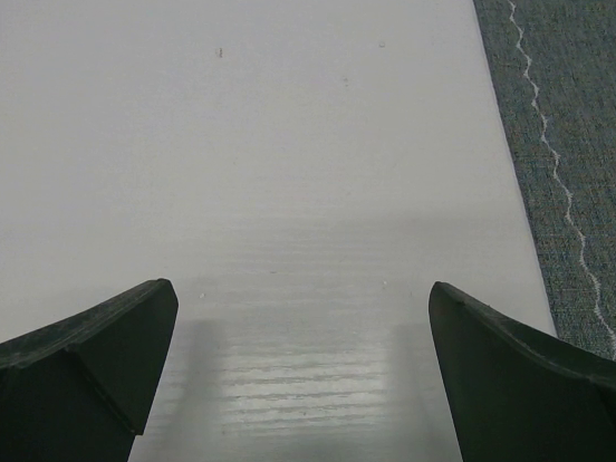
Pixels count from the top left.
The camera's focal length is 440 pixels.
the camera and the point at x=533, y=460 less than 20 centimeters apart? True or false?
True
Relative to the mat at x=599, y=135, how far back does the point at x=230, y=25 sit in centimeters? Just the number.
3.5
Roughly how much farther back than the point at x=403, y=275 is the point at x=568, y=7 in centimeters? Just the number.
7.3
Guess how far the point at x=151, y=242 is from the lens. Use centimeters. Just the number.
19.6
Distance from camera: which is greater, the point at x=60, y=6 or the point at x=353, y=223?
point at x=60, y=6
Using depth, how far is the mat at x=599, y=135 from the point at x=403, y=275 in centimeters? Just the number.
13.3
Tell me the distance between the point at x=230, y=25 and the point at x=533, y=460. Use centimeters. Just the number.
25.7
